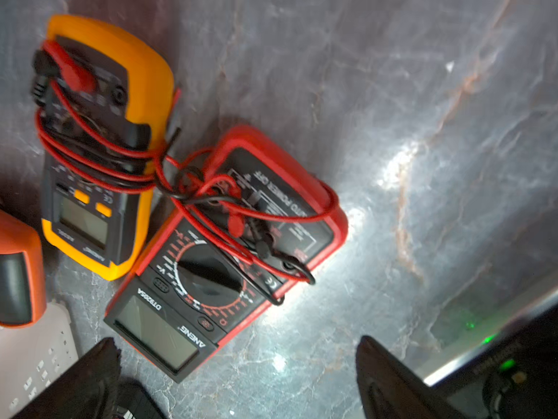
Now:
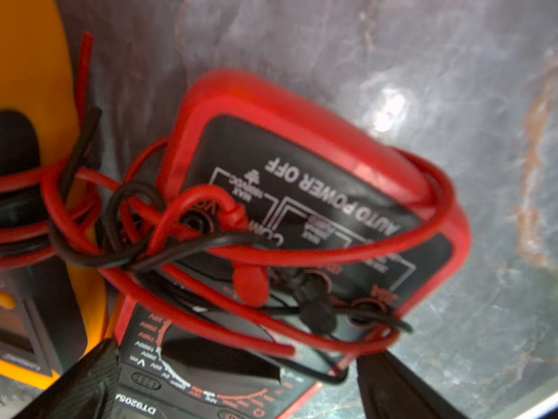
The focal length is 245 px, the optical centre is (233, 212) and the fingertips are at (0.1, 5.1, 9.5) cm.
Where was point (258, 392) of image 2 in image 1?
[225, 306]
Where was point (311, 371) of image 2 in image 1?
[260, 288]
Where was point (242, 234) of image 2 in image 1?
[237, 199]
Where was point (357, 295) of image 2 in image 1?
[288, 252]
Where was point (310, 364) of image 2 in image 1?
[260, 285]
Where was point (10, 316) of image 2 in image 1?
[102, 222]
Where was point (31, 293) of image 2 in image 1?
[123, 210]
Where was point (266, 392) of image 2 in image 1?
[230, 306]
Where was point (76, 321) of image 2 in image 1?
[132, 239]
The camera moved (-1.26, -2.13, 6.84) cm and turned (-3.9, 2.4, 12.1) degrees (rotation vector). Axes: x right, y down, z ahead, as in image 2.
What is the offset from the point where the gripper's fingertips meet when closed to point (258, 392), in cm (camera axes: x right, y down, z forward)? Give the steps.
Match in image 1: (225, 306)
Lens distortion: small
With the camera's turn undone = (225, 306) rotated by (3.9, -2.4, -12.1) degrees = (233, 288)
Shift in y = 288 - 392 = -104 px
Pixels from centre = 288 - 212 = 76 px
Depth = (focal length * move down - pixels from centre * move ahead) / shift = (245 * (-2.13) - 76 * 6.84) / (-104) = (-521.85 - 519.84) / (-104) = -1041.69 / (-104) = 10.0 cm
Right of the camera: about 1.0 cm
Down from the camera: about 6.8 cm
From the fingertips = (right, down, depth) - fingertips = (1.0, 6.8, 10.0) - (0.1, 5.1, 9.5) = (0.9, 1.7, 0.5) cm
Between the fingers? no
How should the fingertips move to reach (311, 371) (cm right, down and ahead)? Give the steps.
Match in image 1: (260, 288)
Lens distortion: small
With the camera's turn undone = (260, 288) rotated by (3.9, -2.4, -12.1) degrees = (263, 264)
Shift in y = 264 - 371 = -107 px
Pixels from centre = 264 - 212 = 52 px
Depth = (focal length * move down - pixels from centre * move ahead) / shift = (245 * (-2.13) - 52 * 6.84) / (-107) = (-521.85 - 355.68) / (-107) = -877.53 / (-107) = 8.2 cm
Right of the camera: about 2.6 cm
Down from the camera: about 5.0 cm
From the fingertips = (right, down, depth) - fingertips = (2.6, 5.0, 8.2) - (0.1, 5.1, 9.5) = (2.5, -0.1, -1.3) cm
Between the fingers? maybe
